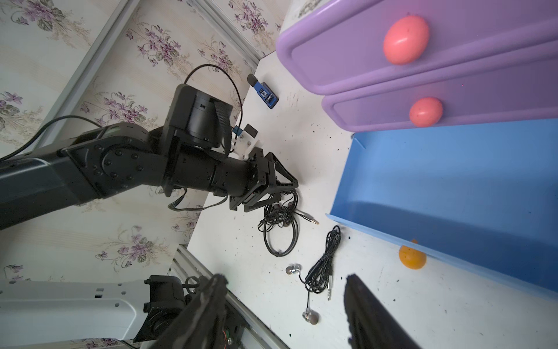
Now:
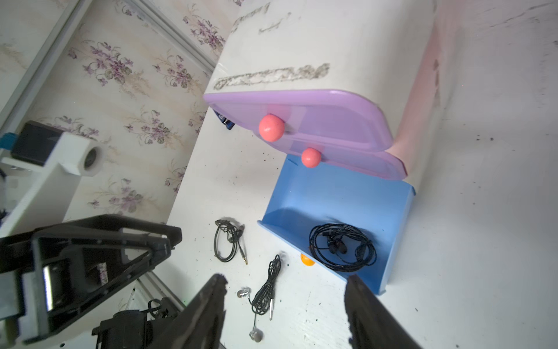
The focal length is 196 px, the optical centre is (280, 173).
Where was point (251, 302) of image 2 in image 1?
[303, 280]
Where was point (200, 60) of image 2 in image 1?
[241, 47]
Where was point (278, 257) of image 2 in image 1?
[337, 229]
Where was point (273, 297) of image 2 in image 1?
[331, 274]
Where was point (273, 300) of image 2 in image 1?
[331, 277]
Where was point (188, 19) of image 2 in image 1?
[233, 3]
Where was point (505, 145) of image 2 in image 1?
out of view
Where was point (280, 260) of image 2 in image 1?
[339, 232]
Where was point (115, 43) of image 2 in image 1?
[166, 26]
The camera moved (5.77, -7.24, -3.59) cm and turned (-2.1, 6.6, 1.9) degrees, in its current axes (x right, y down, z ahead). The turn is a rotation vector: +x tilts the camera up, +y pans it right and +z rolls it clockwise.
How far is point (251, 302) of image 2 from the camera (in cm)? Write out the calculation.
Same point in image 1: (303, 280)
Lens distortion: small, but non-square pixels can throw off triangulation
Depth ≈ 35.9 cm
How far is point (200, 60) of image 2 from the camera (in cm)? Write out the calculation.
Same point in image 1: (241, 47)
Lens distortion: small, but non-square pixels can throw off triangulation
Depth ≈ 76.8 cm
